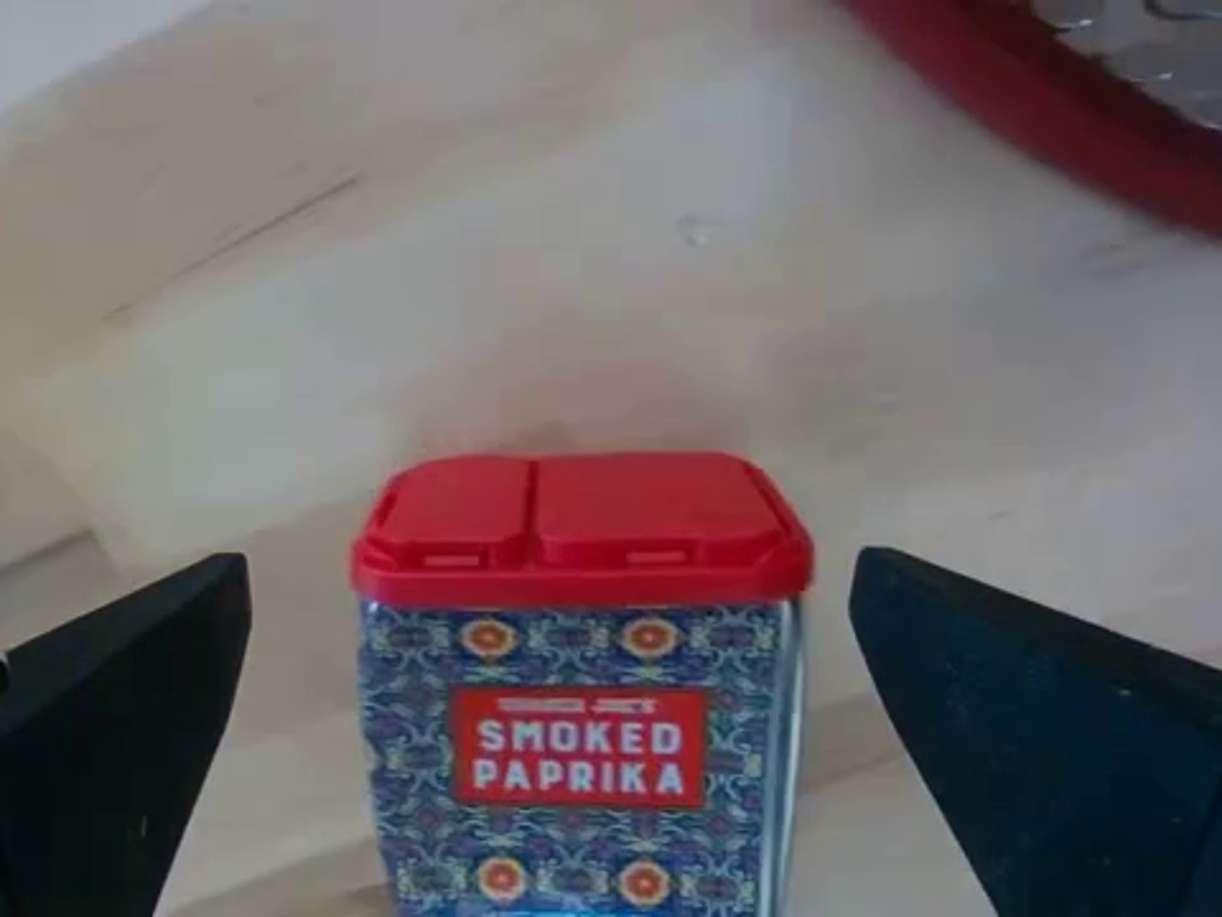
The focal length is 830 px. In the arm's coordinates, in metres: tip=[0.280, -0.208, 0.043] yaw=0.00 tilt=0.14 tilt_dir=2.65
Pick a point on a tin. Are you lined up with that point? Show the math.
Tin: at (581, 676)
Where the gripper would land: (577, 576)
Offset right in the image ≈ 0.001 m
Offset up in the image ≈ -0.017 m
Image right, in the arm's axes = (cos(yaw), sin(yaw)) = (cos(0.00), sin(0.00)) = (1.000, 0.000)
Image up, in the arm's axes = (-sin(yaw), cos(yaw)) = (0.000, 1.000)
Move = offset right · image right + offset up · image up = 0.001 · (1.000, 0.000) + (-0.017) · (0.000, 1.000) = (0.001, -0.017) m
Target = tip + move = (0.280, -0.208) + (0.001, -0.017) = (0.281, -0.225) m
Distance to move = √(0.001² + (-0.017)²) = 0.017 m
Lined up (within 0.02 m)? 0.017 < 0.02, so yes
